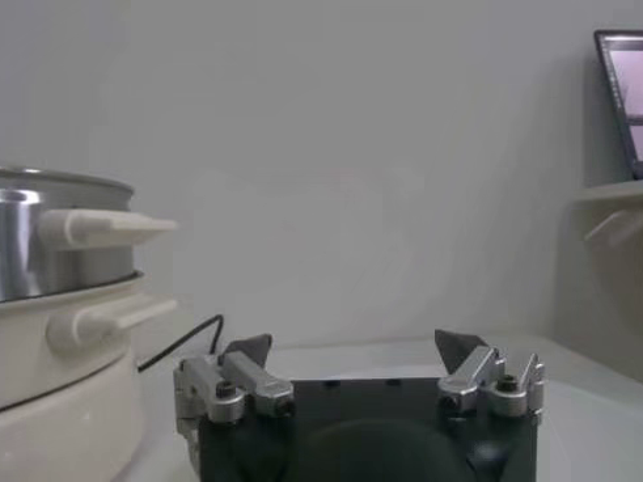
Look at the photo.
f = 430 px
Using depth, how far is pixel (x=546, y=185) from the shiny steel steamer near (x=1, y=248)? around 67.6 centimeters
Using depth, how far is pixel (x=176, y=448) from pixel (x=566, y=24)? around 77.4 centimeters
quick q: pixel (x=80, y=110) farther from cam than the shiny steel steamer near (x=1, y=248)? Write 1 for yes and 0 for no. 1
Does pixel (x=11, y=367) or pixel (x=180, y=84) sit farther from the camera? pixel (x=180, y=84)
If I'm looking through this camera, how far away is pixel (x=566, y=24)? around 65.3 centimeters
